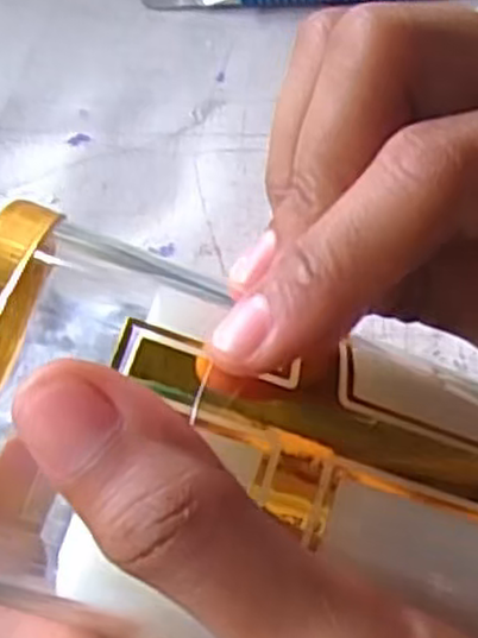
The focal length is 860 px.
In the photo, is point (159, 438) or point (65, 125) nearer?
point (159, 438)

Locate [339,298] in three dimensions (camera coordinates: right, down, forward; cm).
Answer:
(1.6, -0.3, 13.4)

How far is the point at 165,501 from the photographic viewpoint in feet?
0.40

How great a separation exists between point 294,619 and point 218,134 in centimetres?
32.0

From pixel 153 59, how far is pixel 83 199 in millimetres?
100

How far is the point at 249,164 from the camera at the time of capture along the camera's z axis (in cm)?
40.0

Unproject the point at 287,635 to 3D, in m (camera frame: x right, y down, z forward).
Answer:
(0.007, 0.043, 0.121)

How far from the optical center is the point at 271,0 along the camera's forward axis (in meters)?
0.46

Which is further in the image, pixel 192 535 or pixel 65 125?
pixel 65 125

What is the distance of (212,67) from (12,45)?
4.33 inches

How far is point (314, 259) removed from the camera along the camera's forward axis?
0.14 meters

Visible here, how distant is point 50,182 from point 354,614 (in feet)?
1.05

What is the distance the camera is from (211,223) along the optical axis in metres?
0.39

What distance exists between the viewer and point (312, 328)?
136mm

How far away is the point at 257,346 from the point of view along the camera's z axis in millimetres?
138

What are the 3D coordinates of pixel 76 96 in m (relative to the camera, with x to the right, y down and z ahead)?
(-0.081, -0.113, 0.443)

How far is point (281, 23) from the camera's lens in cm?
44.4

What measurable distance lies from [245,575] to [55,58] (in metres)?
0.39

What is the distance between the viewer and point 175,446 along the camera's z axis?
127 mm

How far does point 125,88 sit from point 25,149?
0.195 ft
